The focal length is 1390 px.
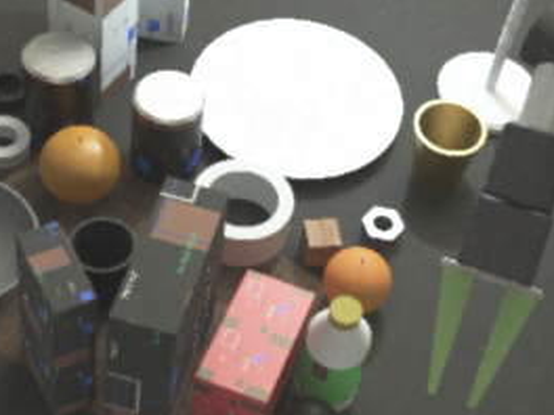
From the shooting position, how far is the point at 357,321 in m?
1.280

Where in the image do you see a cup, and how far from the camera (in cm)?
[103,252], 141.5 cm

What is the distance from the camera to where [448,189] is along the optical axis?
1559 millimetres

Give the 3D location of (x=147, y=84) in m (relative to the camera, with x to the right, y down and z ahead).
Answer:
(-0.133, -0.127, 1.462)

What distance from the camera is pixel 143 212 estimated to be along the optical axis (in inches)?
59.00

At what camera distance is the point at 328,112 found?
1611 millimetres

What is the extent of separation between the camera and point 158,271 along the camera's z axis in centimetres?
120.9

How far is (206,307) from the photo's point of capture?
1.340 meters

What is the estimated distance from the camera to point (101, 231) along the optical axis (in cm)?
139.4

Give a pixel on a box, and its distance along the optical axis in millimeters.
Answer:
[57,317], 1208 millimeters

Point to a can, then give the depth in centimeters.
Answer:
(57,84), 145.8 centimeters

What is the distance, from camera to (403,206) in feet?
5.061
